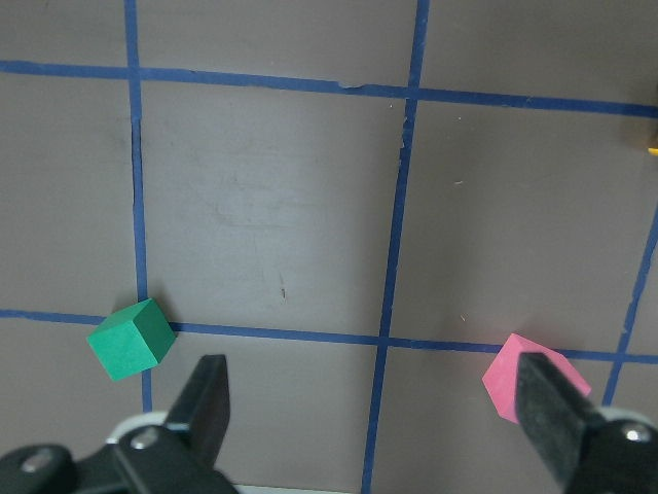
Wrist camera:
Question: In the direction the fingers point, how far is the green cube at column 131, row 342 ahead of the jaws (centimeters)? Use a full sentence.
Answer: To be level with the green cube at column 131, row 342, the gripper must still advance 24.9 centimeters.

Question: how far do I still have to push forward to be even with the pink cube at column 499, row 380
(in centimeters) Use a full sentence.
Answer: The pink cube at column 499, row 380 lies ahead of the gripper tips, along the gripper axis, by 27.7 centimeters.

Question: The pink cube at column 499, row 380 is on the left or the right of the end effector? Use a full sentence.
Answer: To bring the tool in line with the pink cube at column 499, row 380, nudge it right.

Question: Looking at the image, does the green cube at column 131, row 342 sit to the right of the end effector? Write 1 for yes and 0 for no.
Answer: 0

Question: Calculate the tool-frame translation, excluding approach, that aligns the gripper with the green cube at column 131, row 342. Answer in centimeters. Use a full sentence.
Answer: To line the gripper up with the green cube at column 131, row 342 in its own frame, it should move 20.1 centimeters to the left and 10.2 centimeters down.

